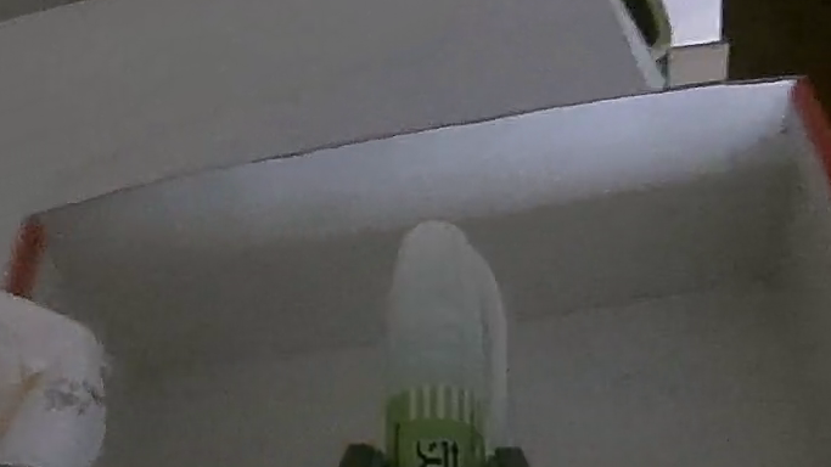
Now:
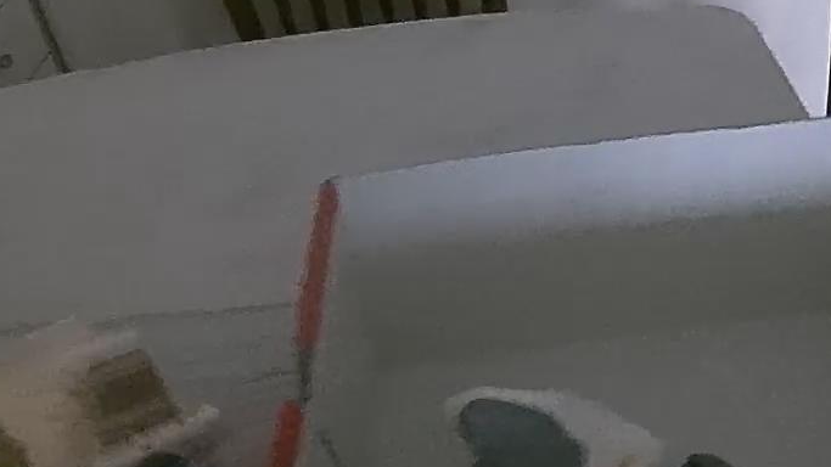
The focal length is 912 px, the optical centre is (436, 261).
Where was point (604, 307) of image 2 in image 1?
[372, 314]
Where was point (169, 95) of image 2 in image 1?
out of view
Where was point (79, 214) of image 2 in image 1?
out of view
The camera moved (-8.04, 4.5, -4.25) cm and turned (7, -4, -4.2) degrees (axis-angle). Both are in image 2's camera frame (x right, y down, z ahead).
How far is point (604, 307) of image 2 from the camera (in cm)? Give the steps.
Same point in image 1: (372, 314)
Lens distortion: small
Corrected for the turn = (372, 314) rotated by (-7, 4, 4.2) degrees = (427, 424)
Disparity in x = 427 - 604 = -177 px
Pixels from centre = 427 - 436 = -9 px
Depth = (focal length * move right - pixels from centre * move ahead) / disparity = (912 * (-8.04) - (-9) * (-4.25)) / (-177) = (-7332.48 - 38.25) / (-177) = -7370.73 / (-177) = 41.6 cm
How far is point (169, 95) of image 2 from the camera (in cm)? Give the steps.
Same point in image 1: out of view, so can't triangulate
Estimated depth ≈ 68.2 cm
